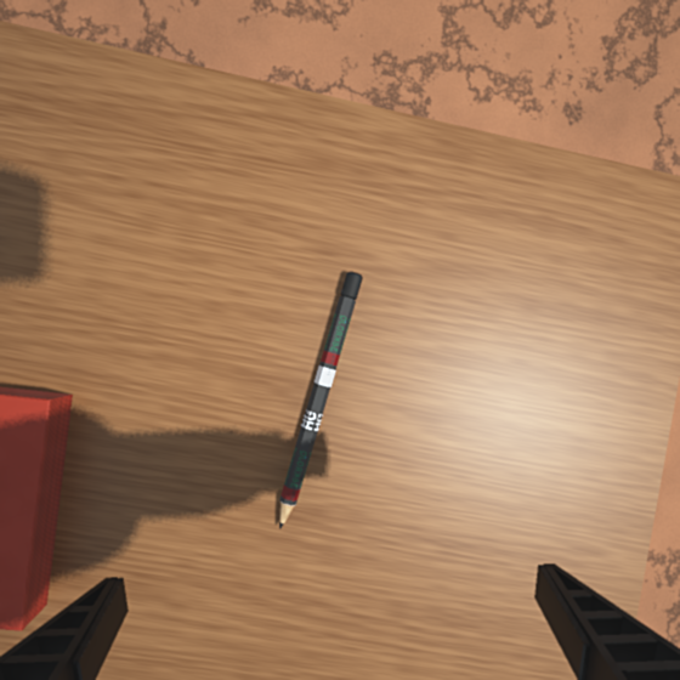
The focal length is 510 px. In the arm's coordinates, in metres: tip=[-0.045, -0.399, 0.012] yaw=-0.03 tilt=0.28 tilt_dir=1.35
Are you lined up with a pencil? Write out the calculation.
Pencil: at (319, 395)
Spot straight below the gripper: (318, 478)
Error right in the image ≈ 0.001 m
Error up in the image ≈ 0.039 m
Image right, in the arm's axes = (cos(yaw), sin(yaw)) = (cos(-0.03), sin(-0.03)) = (1.000, -0.030)
Image up, in the arm's axes = (-sin(yaw), cos(yaw)) = (0.030, 1.000)
Move = error right × image right + error up × image up = 0.001 × (1.000, -0.030) + 0.039 × (0.030, 1.000) = (0.002, 0.039) m
New position = tip + move = (-0.045, -0.399) + (0.002, 0.039) = (-0.043, -0.360) m
Length of the move = √(0.002² + 0.039²) = 0.039 m
Lined up (within 0.02 m)? 0.039 ≥ 0.02, so no
